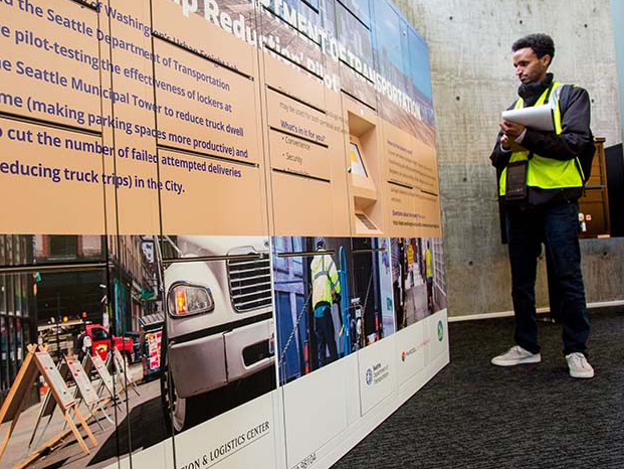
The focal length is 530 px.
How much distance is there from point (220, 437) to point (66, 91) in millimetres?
789

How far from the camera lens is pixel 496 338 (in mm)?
3845

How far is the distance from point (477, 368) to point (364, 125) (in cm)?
154

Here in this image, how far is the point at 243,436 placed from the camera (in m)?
1.26

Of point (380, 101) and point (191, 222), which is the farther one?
point (380, 101)

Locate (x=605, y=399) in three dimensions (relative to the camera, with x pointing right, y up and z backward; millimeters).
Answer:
(1181, -670, -2300)

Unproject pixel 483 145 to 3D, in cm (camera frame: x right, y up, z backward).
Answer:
(149, 78, -492)

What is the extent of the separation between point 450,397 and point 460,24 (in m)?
3.70

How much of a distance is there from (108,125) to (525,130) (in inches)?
88.8

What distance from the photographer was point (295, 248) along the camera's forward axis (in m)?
1.55

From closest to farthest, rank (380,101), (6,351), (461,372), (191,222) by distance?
(6,351) → (191,222) → (380,101) → (461,372)

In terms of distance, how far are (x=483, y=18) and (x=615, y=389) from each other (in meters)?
3.69

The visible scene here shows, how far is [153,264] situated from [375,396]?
1.29 metres

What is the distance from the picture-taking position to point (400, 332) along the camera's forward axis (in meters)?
2.39

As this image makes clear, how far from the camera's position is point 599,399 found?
7.56 feet

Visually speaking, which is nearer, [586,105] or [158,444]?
[158,444]

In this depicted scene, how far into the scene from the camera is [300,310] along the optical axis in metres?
1.56

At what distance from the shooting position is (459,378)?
2.75 metres

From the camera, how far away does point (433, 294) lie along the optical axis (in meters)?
2.99

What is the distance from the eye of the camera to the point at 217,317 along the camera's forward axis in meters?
1.19

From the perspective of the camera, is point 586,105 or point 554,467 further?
point 586,105

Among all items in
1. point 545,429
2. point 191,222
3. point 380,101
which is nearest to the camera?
point 191,222

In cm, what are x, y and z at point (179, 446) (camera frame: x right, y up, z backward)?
(-27, -42, -104)
